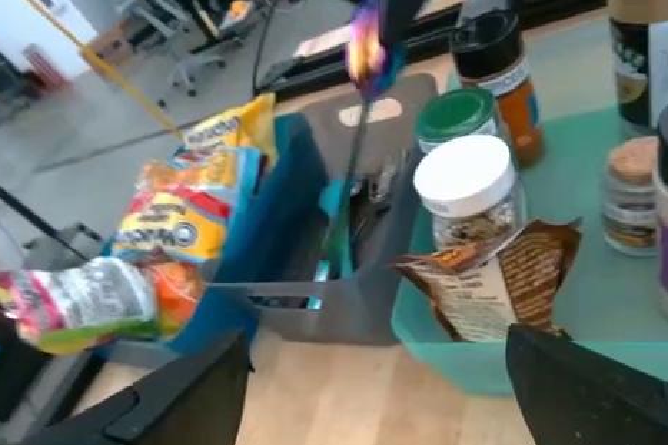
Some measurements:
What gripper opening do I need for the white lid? 0.042 m.
